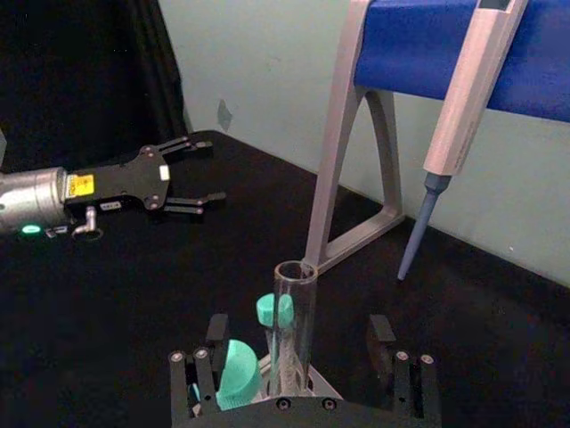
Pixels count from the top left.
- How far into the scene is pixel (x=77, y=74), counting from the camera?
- approx. 0.804 metres
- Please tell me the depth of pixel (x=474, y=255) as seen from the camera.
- approx. 0.410 metres
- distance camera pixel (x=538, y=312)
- approx. 0.335 metres
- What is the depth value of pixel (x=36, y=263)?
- approx. 0.464 metres
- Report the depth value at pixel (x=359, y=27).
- approx. 0.300 metres
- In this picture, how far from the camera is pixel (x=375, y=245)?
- approx. 0.443 metres
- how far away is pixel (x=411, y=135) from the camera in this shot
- approx. 0.441 metres
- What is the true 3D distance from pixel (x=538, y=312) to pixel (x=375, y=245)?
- approx. 0.177 metres
